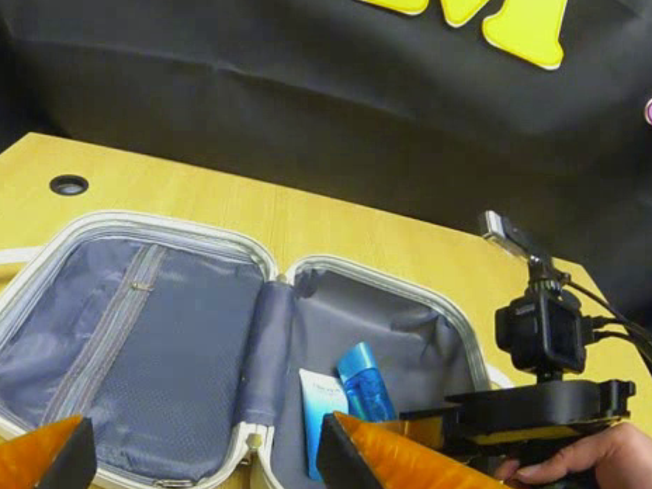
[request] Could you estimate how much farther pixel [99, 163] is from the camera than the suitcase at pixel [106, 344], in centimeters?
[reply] 27.5 cm
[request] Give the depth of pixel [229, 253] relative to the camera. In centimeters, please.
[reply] 40.2 cm
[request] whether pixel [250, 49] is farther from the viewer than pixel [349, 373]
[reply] yep
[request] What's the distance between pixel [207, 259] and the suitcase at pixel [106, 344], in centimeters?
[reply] 14.1 cm
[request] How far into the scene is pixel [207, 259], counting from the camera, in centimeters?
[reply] 38.8 cm
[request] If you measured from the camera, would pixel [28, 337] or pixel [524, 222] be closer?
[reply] pixel [28, 337]
